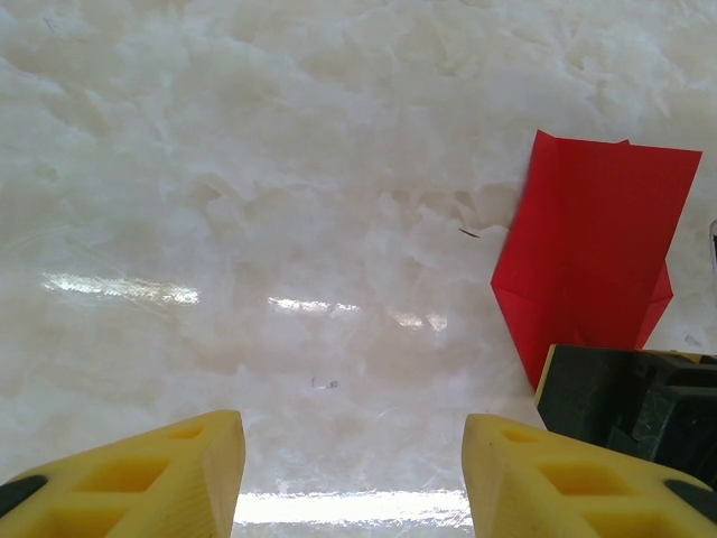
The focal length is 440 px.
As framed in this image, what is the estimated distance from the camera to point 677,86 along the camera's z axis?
279mm

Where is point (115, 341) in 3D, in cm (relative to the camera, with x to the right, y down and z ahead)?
(-10.4, 3.0, 19.3)

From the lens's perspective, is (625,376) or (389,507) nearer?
(625,376)

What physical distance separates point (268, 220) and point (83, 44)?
11.2 centimetres

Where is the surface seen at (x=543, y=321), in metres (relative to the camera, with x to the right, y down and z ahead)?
(0.108, 0.027, 0.246)

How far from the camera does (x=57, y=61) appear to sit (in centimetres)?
19.1

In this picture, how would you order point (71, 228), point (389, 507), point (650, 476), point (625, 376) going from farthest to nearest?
point (389, 507) → point (71, 228) → point (625, 376) → point (650, 476)

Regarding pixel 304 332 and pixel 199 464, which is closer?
pixel 199 464

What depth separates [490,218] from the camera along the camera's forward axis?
0.790 feet

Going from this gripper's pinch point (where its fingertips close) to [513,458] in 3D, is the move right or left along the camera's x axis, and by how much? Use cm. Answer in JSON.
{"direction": "right", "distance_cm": 2.5}

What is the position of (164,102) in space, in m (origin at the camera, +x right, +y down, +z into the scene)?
(-0.086, -0.078, 0.202)

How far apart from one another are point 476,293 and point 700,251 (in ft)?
0.533

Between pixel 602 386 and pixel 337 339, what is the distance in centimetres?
11.4

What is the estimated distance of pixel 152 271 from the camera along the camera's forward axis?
0.648 feet

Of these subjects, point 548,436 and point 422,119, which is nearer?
point 548,436

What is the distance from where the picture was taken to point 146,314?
0.196 m

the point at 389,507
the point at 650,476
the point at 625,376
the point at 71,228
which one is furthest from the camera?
the point at 389,507

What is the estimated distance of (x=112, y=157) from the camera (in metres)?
0.195

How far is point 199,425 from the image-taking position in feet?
0.272

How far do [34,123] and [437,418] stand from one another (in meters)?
0.233

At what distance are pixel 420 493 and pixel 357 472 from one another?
0.036 metres

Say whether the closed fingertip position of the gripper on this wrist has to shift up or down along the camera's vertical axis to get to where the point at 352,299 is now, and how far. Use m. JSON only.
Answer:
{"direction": "up", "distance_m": 0.021}

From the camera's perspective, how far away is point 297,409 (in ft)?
0.692

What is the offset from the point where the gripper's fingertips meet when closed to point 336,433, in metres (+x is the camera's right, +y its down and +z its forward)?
(-0.008, 0.044, 0.121)

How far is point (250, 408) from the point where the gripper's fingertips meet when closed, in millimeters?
125

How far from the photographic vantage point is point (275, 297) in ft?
0.691

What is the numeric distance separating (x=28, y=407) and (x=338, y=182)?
0.554ft
